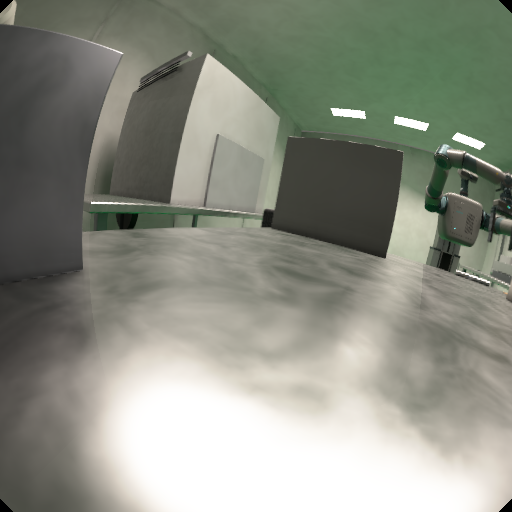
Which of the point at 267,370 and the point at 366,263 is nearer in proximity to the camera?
the point at 267,370

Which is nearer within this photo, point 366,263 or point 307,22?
point 366,263

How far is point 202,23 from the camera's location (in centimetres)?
177.0

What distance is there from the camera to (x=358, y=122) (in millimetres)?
4416

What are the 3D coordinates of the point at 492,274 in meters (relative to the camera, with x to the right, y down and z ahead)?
(3.693, 0.289, 1.813)

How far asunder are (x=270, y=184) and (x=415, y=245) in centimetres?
450.3

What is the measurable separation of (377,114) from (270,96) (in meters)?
2.611

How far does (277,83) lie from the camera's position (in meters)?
3.552

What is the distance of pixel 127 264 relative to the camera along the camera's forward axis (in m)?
0.146

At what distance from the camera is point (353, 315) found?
0.132m

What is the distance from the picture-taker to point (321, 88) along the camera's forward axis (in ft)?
11.076

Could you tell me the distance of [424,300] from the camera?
188 mm

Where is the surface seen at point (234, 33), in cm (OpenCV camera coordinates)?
(-34.4, -355.6, 204.4)

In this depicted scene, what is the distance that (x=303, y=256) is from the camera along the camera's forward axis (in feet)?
1.007

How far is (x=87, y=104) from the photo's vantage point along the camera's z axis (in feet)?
0.259

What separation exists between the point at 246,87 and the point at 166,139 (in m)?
0.856

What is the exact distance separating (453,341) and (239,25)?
3.978 meters

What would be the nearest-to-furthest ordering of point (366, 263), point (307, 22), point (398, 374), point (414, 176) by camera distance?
point (398, 374), point (366, 263), point (307, 22), point (414, 176)

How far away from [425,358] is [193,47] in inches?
155.80

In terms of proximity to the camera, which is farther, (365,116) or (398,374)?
(365,116)

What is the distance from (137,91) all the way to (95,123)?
213.3cm

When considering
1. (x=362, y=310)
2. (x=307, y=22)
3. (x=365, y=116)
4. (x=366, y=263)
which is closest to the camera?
(x=362, y=310)

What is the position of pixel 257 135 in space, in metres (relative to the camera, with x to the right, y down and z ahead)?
(0.014, -1.119, 1.758)
